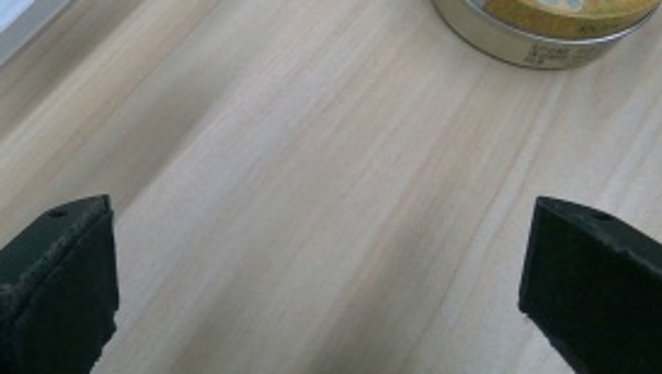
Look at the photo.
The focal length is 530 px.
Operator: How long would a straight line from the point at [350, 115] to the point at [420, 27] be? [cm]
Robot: 4.2 centimetres
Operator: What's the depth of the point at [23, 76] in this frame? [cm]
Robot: 15.2 centimetres
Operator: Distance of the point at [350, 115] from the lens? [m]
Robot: 0.160 metres
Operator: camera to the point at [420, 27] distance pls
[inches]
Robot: 7.0 inches
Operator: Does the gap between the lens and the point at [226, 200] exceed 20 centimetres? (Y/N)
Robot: N
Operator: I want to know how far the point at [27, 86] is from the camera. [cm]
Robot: 15.1 centimetres
